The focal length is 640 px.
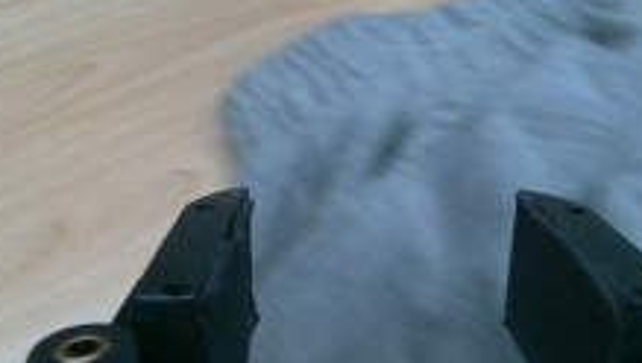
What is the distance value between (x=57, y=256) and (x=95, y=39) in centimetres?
8.9

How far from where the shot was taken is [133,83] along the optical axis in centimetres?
22.1

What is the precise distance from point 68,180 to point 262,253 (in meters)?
0.070

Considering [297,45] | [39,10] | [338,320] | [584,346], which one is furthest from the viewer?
[39,10]

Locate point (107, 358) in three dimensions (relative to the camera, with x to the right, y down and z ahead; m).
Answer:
(-0.022, 0.018, 0.065)

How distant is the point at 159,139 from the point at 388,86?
7.5 cm

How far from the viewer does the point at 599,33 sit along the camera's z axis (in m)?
0.201

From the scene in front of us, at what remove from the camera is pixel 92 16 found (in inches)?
9.53

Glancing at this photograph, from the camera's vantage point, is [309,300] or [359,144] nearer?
[309,300]

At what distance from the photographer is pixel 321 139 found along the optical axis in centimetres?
19.4

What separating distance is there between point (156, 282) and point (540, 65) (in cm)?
15.6

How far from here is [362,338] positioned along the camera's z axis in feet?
0.518

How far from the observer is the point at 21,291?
180 mm

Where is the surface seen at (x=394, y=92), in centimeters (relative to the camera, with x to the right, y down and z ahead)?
(2.3, -2.8, 20.1)

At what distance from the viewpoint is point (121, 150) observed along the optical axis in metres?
0.205

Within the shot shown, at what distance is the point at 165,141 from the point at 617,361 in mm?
162

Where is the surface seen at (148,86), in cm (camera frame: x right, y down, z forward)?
(-5.9, -3.3, 22.0)

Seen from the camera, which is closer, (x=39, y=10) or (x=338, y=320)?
(x=338, y=320)

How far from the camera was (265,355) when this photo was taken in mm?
161

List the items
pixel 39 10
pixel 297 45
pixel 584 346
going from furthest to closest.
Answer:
pixel 39 10 → pixel 297 45 → pixel 584 346

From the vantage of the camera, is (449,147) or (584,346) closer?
(584,346)

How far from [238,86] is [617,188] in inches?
4.72

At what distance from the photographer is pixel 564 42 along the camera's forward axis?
198mm
